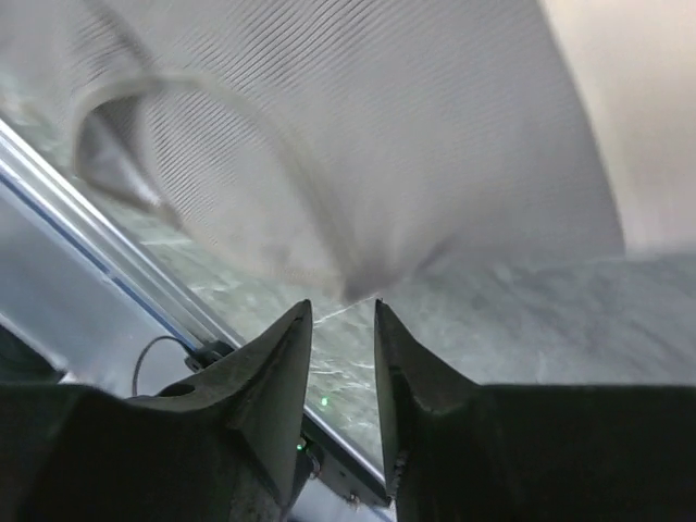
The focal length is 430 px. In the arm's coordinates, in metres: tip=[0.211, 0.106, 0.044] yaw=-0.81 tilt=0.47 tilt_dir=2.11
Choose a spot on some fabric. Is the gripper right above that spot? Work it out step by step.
Fabric: pixel (344, 146)
Spot straight below the gripper: (382, 250)
Offset right in the picture: about -0.016 m
Offset up in the picture: about 0.043 m
Picture right, in the arm's axes = (cos(yaw), sin(yaw)) = (cos(-0.81), sin(-0.81)) = (0.689, -0.724)
Picture up, in the arm's axes = (-sin(yaw), cos(yaw)) = (0.724, 0.689)
Move = offset right * picture right + offset up * picture up = -0.016 * (0.689, -0.724) + 0.043 * (0.724, 0.689) = (0.020, 0.041) m
New position = tip + move = (0.211, 0.106) + (0.020, 0.041) = (0.231, 0.147) m
Length of the move = sqrt(0.020^2 + 0.041^2) = 0.046 m
Lined up (within 0.02 m)? 0.046 >= 0.02, so no
